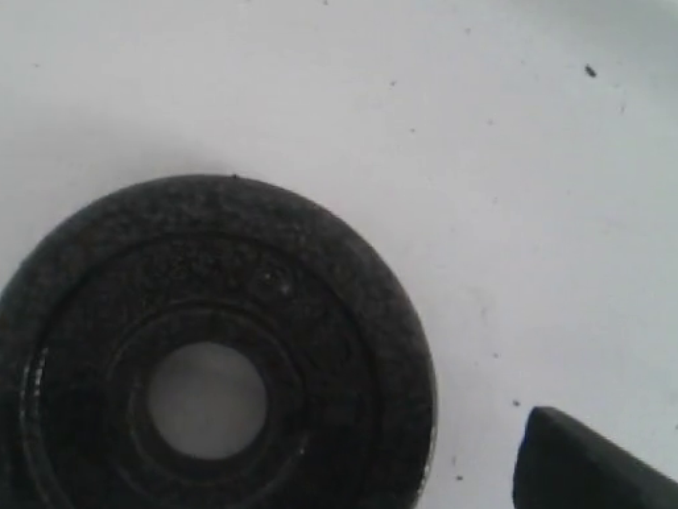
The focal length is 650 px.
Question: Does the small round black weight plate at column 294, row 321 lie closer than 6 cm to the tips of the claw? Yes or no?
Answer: Yes

